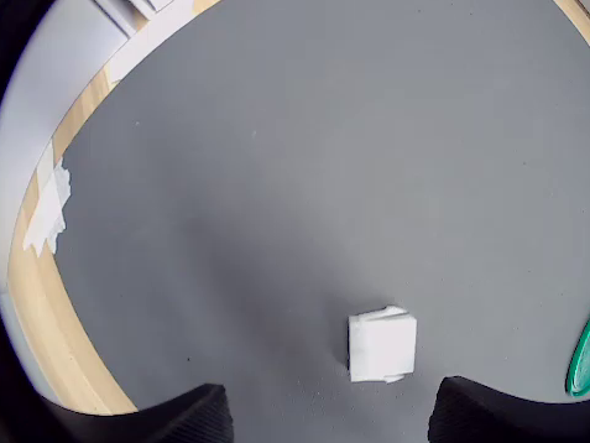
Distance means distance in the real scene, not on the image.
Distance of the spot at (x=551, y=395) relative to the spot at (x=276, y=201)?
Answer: About 0.189 meters
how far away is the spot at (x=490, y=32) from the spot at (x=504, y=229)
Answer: About 0.100 meters
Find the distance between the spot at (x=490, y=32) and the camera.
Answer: About 0.123 meters
